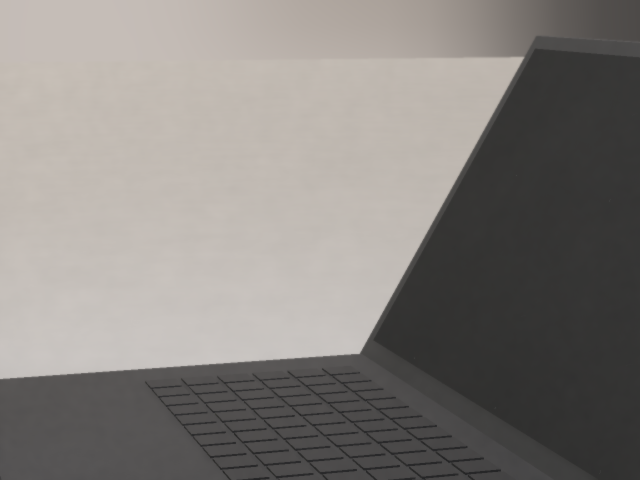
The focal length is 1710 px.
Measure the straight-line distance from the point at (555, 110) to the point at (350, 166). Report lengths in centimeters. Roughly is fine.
115 centimetres
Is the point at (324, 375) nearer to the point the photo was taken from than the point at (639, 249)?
Nope
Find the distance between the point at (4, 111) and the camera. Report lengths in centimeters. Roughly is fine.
294 centimetres
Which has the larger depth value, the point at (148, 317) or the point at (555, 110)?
The point at (148, 317)
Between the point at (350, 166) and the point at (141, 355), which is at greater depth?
The point at (350, 166)
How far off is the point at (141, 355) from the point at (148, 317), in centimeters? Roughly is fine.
12 centimetres
